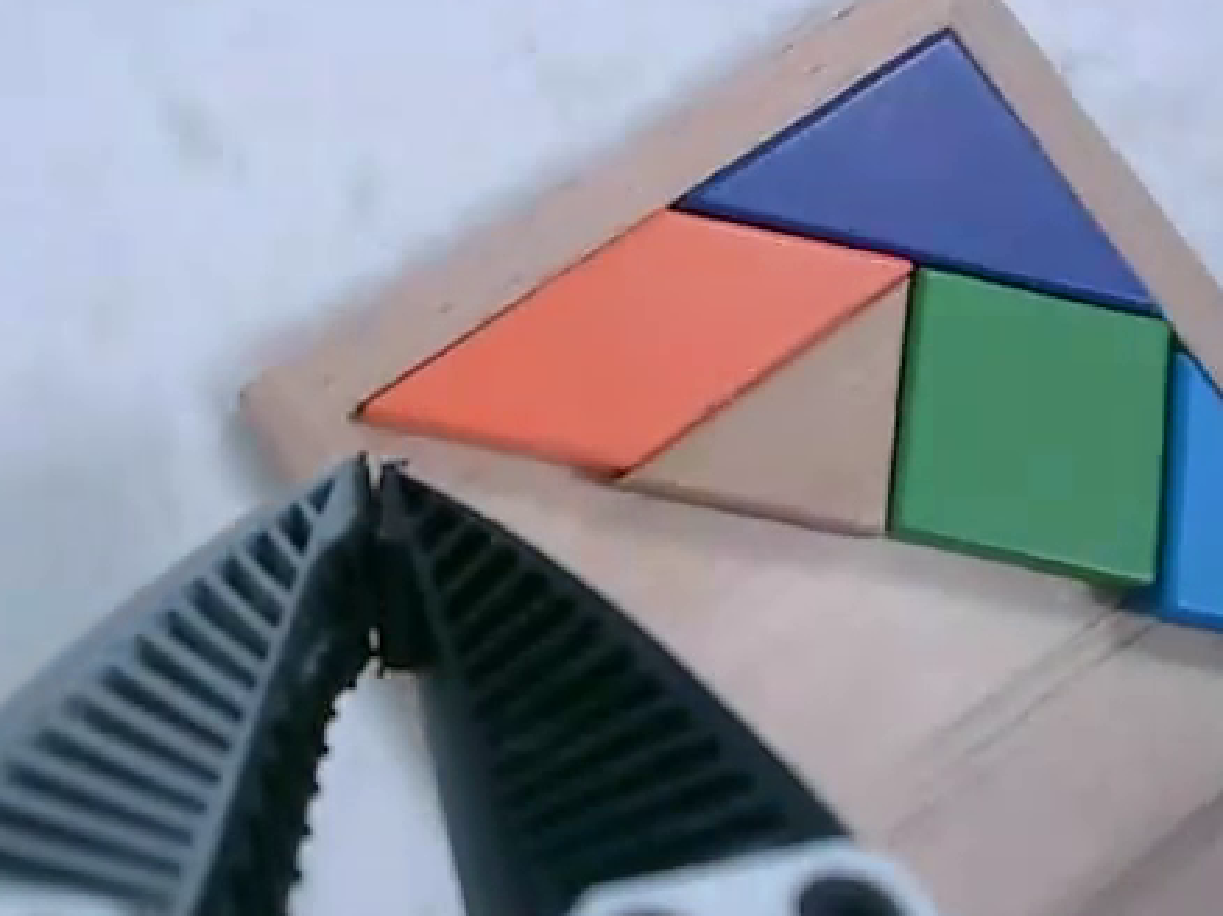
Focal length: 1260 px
Starting at the blue triangle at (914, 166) in the picture, would you move down or up to reach the green square? -> down
Is the green square wider than what fits between fingers that open to 7 centimeters? -> Nope
what sideways direction should the blue triangle move in to be centred in the image horizontally? -> left
Horizontal centring check: should the green square move left or right, with the camera held still? -> left
